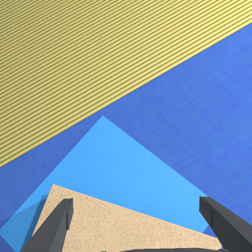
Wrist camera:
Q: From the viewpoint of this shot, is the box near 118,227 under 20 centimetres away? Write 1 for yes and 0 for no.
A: 0
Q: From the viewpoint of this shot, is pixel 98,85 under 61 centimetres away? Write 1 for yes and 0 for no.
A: 0
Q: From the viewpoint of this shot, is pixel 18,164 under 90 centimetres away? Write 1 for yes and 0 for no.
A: 1
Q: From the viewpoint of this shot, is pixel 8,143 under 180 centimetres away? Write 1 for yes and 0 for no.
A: 1
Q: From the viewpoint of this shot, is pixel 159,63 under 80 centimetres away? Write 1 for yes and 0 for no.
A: 0
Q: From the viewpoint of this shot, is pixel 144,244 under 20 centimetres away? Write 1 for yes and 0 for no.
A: 0
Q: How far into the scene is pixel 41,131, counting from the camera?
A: 134.3 centimetres
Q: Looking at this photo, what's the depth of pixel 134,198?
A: 49.3 centimetres
